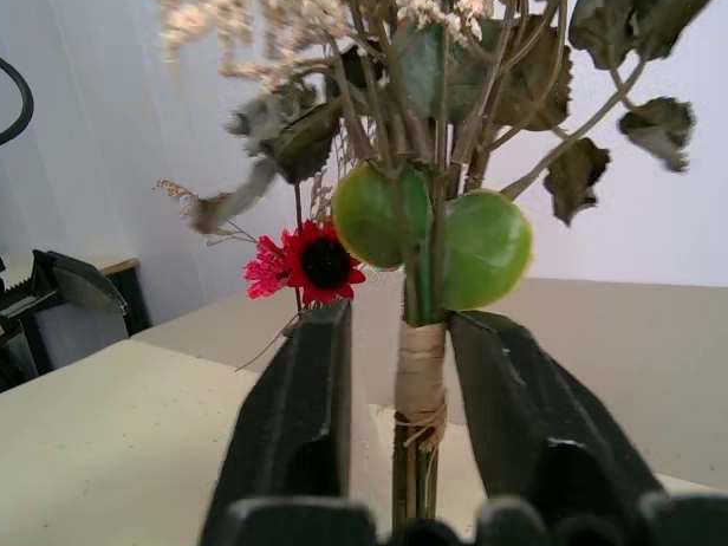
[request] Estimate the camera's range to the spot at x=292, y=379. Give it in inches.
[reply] The depth is 2.7 in.
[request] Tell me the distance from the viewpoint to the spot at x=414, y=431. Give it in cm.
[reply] 10.7 cm from the camera.
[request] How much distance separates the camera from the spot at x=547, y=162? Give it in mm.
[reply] 132 mm, roughly.
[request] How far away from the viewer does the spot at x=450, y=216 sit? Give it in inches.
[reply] Close to 4.0 in.
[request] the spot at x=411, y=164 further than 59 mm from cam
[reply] Yes.
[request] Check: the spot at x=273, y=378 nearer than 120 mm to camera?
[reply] Yes.
